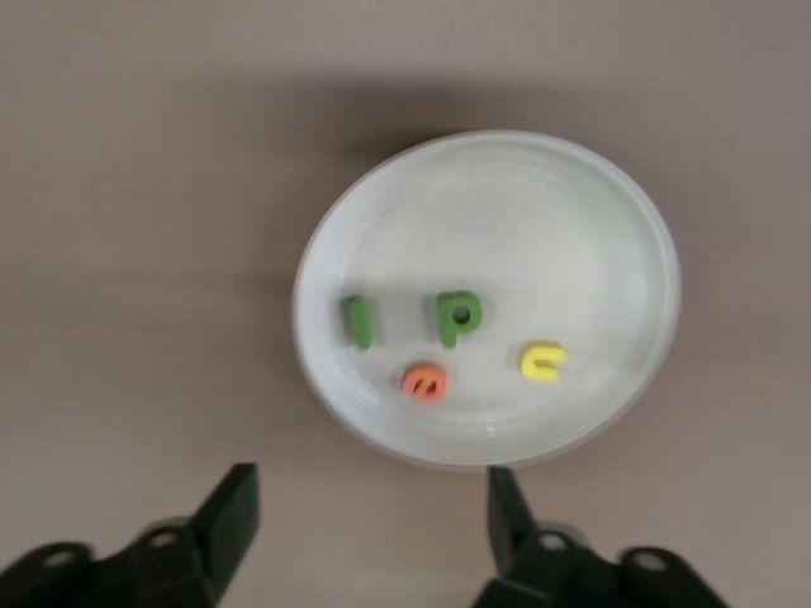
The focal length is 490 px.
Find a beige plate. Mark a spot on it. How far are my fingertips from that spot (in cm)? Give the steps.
Where the fingertips would meet: pixel (376, 484), depth ≈ 16.4 cm
Beige plate: pixel (621, 241), depth ≈ 25.4 cm
Ahead = object depth − fingertip depth = 25.4 − 16.4 = 9.0 cm
Right of the fingertips ≈ 12.2 cm
Down from the fingertips ≈ -9.3 cm
Distance = √(ahead² + right² + down²) = √(9.0² + 12.2² + (-9.3)²) = 17.8 cm
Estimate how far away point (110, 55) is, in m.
0.229
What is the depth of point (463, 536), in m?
0.378
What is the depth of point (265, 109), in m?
0.239
